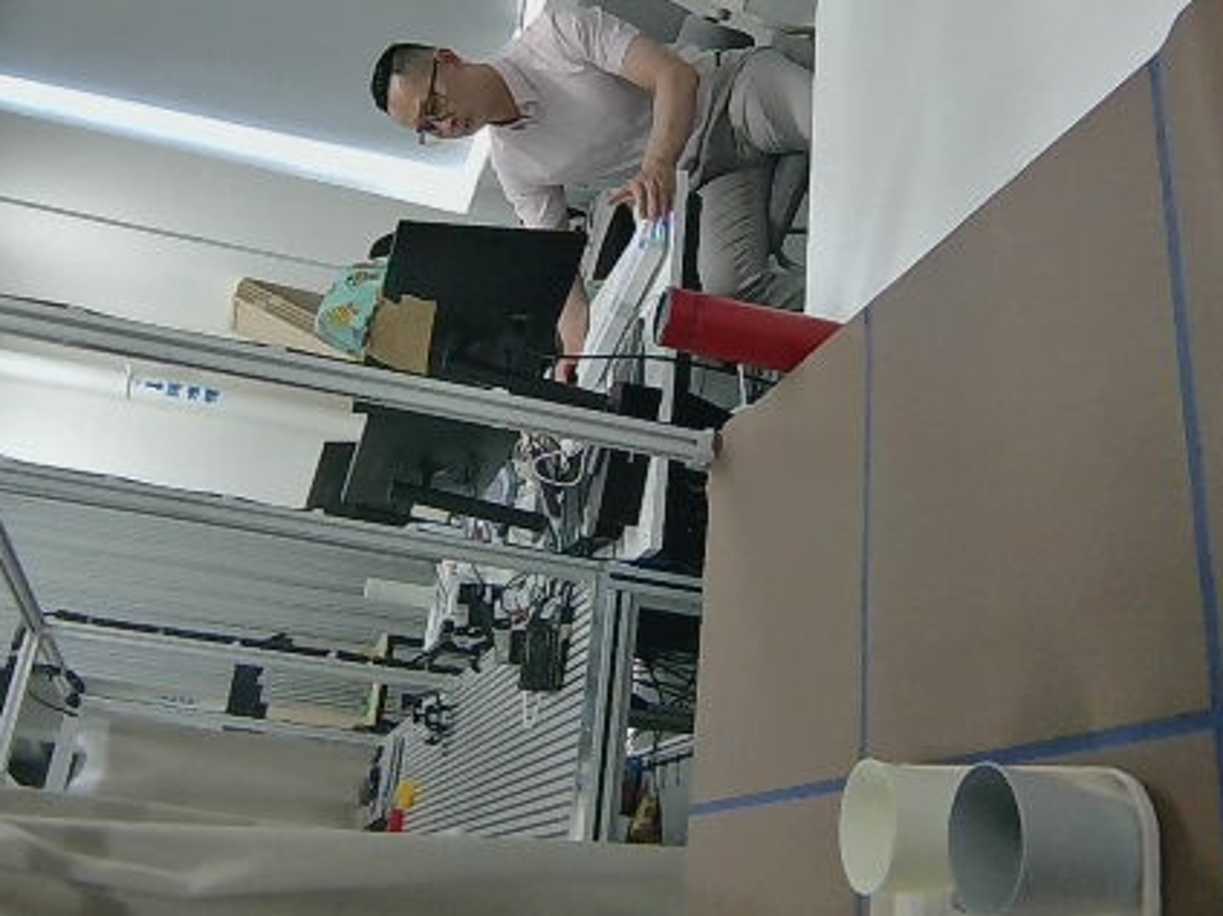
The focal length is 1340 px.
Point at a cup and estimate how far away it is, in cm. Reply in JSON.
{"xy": [1042, 848], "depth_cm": 65.4}
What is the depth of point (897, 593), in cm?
102.2
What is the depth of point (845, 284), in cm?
150.4
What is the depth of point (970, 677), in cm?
89.6
